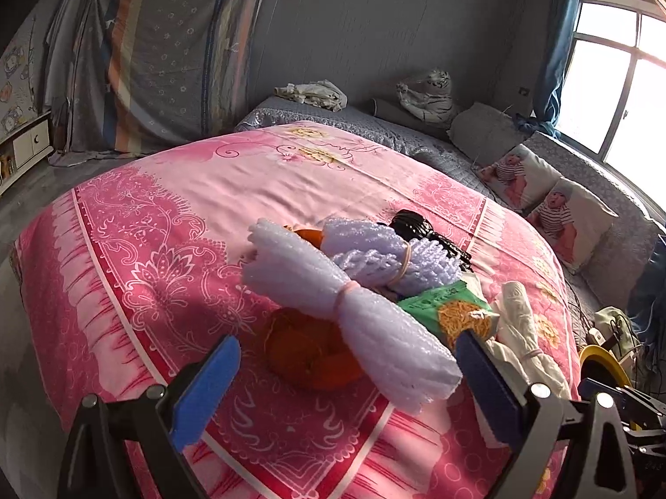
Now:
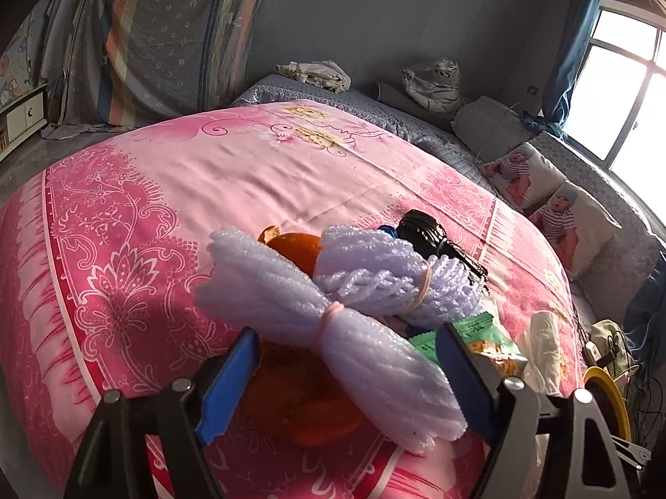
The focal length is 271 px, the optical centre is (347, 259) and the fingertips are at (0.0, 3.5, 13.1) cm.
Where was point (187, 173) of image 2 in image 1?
[209, 189]
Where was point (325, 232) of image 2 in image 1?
[325, 224]
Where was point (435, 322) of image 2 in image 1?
[418, 289]
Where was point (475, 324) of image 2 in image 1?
[451, 289]
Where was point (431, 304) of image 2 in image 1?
[413, 274]
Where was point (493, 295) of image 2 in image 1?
[479, 277]
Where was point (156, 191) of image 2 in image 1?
[184, 204]
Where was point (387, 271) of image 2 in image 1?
[375, 250]
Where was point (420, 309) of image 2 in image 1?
[404, 279]
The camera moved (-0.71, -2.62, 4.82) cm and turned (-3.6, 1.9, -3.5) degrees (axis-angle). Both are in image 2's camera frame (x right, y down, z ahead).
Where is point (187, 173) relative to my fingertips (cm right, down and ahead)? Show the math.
Same point in image 1: (209, 189)
Lens distortion: too large to triangulate
Estimated depth: about 24.7 cm
Right of the camera: about -17.4 cm
Down from the camera: about -9.5 cm
Offset = (right, down, depth) - fingertips = (-17.4, -9.5, 24.7) - (0.0, 3.5, 13.1) = (-17.4, -13.0, 11.6) cm
Between the fingers? no
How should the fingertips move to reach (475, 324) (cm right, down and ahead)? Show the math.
Same point in image 1: (451, 289)
Lens distortion: too large to triangulate
Estimated depth: about 15.5 cm
Right of the camera: about 8.1 cm
Down from the camera: about 4.2 cm
Offset = (right, down, depth) - fingertips = (8.1, 4.2, 15.5) - (0.0, 3.5, 13.1) = (8.1, 0.7, 2.4) cm
Between the fingers? no
